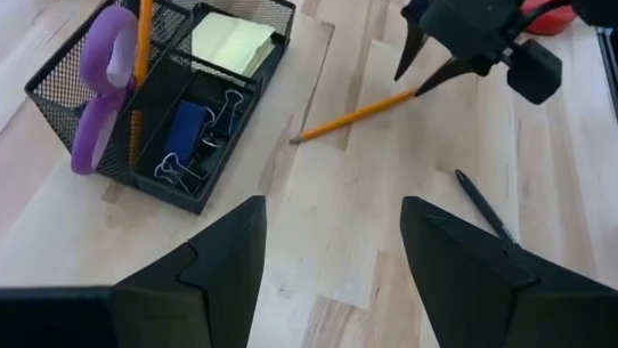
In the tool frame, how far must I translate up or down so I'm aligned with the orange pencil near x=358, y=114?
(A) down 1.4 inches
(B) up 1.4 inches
A
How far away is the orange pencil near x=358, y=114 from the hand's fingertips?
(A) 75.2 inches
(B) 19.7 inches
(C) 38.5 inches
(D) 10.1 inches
D
